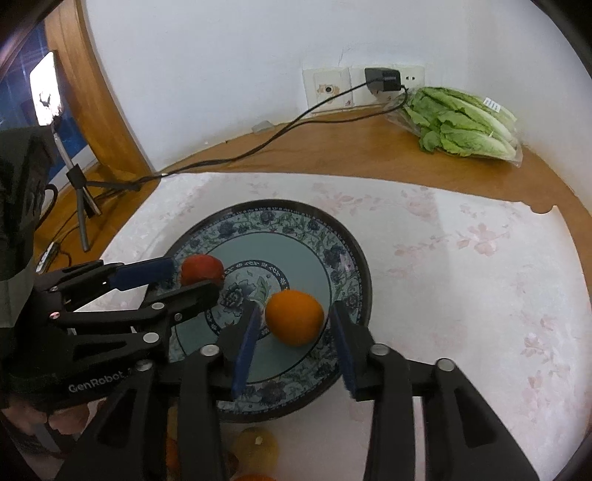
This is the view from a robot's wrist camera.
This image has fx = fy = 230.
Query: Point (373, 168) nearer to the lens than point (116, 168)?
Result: Yes
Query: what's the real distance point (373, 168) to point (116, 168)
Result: 45.8 cm
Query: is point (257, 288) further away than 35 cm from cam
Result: No
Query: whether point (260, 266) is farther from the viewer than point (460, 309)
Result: Yes
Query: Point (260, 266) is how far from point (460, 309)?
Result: 15.3 cm
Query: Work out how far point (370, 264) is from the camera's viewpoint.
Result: 16.2 cm
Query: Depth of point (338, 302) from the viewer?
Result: 11.5 cm
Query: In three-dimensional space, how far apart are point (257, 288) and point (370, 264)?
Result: 8.5 cm
